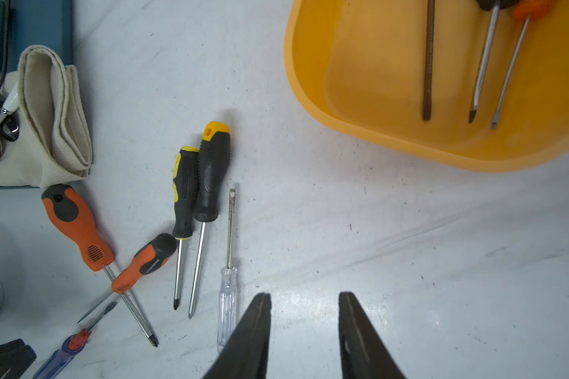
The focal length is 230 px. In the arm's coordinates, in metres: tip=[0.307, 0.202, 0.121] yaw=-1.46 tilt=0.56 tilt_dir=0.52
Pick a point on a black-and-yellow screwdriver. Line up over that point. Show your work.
Black-and-yellow screwdriver: pixel (184, 179)
Where the gripper would land: (335, 243)
Gap right in the picture ≈ -0.134 m
Gap up in the picture ≈ 0.050 m
Picture right, in the arm's axes = (cos(yaw), sin(yaw)) = (cos(-1.46), sin(-1.46)) = (0.111, -0.994)
Picture up, in the arm's axes = (-sin(yaw), cos(yaw)) = (0.994, 0.111)
Move = gap right × picture right + gap up × picture up = -0.134 × (0.111, -0.994) + 0.050 × (0.994, 0.111) = (0.035, 0.139) m
New position = tip + move = (0.307, 0.202) + (0.035, 0.139) = (0.342, 0.341) m
Distance to move = √(0.035² + 0.139²) = 0.143 m
Lined up before moving (within 0.02 m)? 0.143 ≥ 0.02, so no
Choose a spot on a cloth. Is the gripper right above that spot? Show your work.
Cloth: pixel (48, 158)
Where the gripper would land: (335, 243)
Gap right in the picture ≈ -0.289 m
Gap up in the picture ≈ 0.069 m
Picture right, in the arm's axes = (cos(yaw), sin(yaw)) = (cos(-1.46), sin(-1.46)) = (0.111, -0.994)
Picture up, in the arm's axes = (-sin(yaw), cos(yaw)) = (0.994, 0.111)
Move = gap right × picture right + gap up × picture up = -0.289 × (0.111, -0.994) + 0.069 × (0.994, 0.111) = (0.037, 0.295) m
New position = tip + move = (0.307, 0.202) + (0.037, 0.295) = (0.344, 0.497) m
Distance to move = √(0.037² + 0.295²) = 0.297 m
Lined up (within 0.02 m)? 0.297 ≥ 0.02, so no
